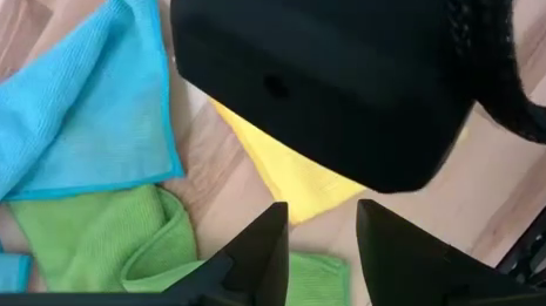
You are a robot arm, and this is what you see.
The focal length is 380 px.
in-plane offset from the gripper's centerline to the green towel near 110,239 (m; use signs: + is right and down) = -0.130, +0.090
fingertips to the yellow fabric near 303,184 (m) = 0.149
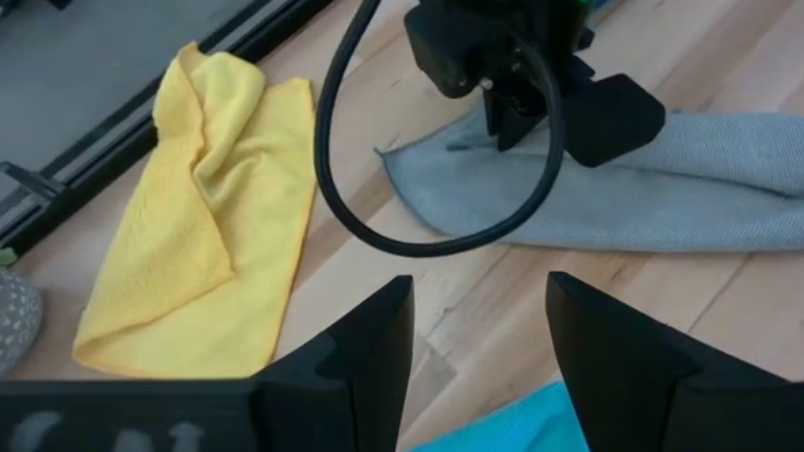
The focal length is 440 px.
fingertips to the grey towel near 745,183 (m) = 0.280
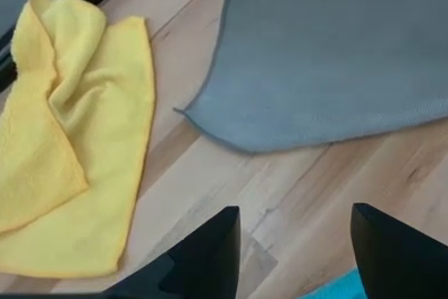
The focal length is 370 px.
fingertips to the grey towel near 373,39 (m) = 0.254
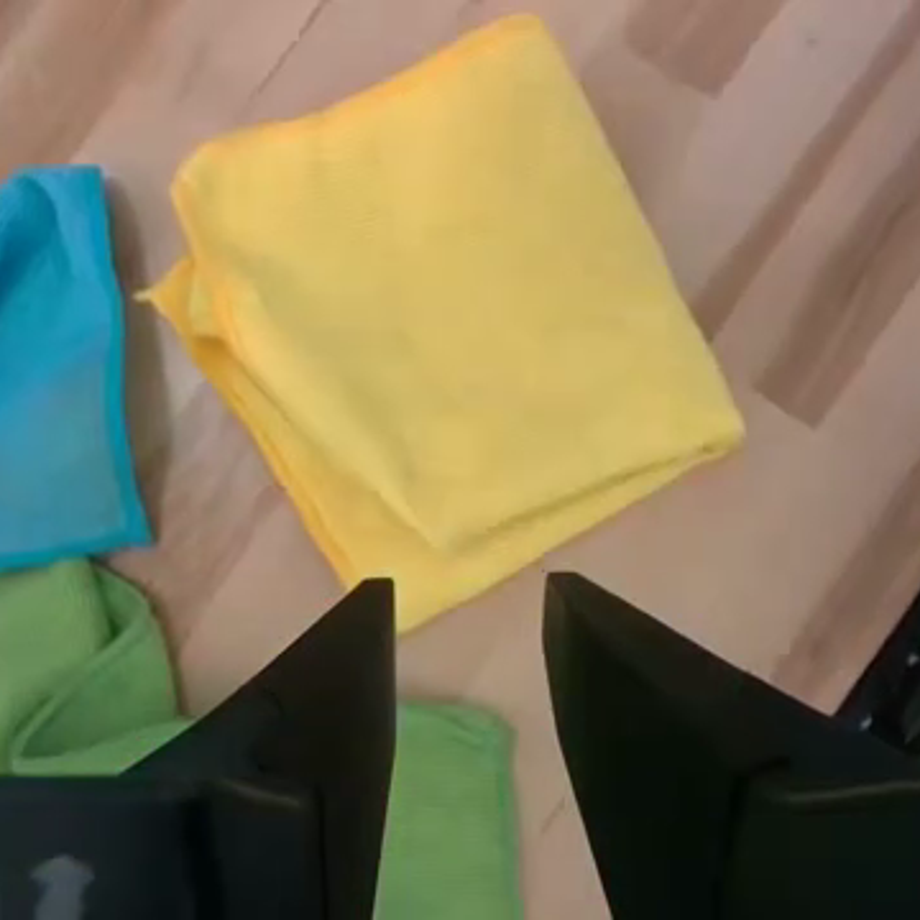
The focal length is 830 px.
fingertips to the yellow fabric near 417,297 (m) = 0.165
